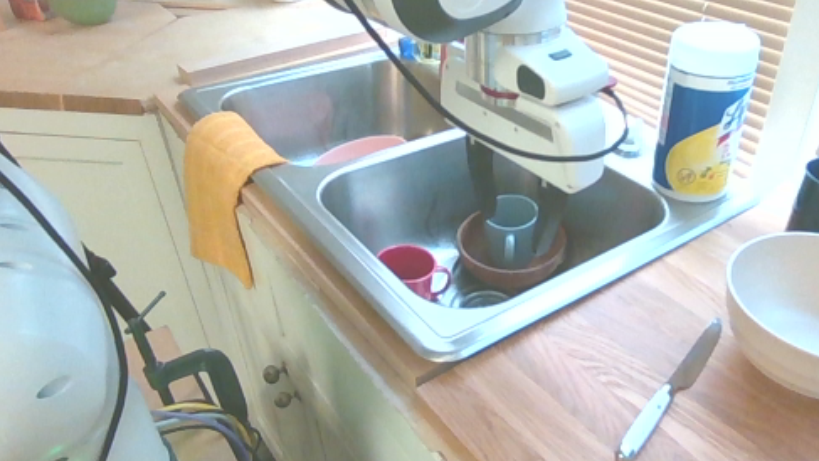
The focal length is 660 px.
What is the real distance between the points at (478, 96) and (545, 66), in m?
0.120
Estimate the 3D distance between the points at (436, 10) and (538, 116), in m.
0.147
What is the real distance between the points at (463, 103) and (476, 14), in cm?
18.5
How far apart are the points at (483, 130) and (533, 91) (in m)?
0.117
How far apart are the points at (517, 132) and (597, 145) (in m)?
0.081
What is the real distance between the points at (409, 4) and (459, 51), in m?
0.188
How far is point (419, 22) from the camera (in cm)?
46.0
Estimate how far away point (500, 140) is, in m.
0.623
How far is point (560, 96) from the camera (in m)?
0.517
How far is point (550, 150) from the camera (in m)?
0.566
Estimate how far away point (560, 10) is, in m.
0.536
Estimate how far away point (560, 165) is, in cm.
56.2
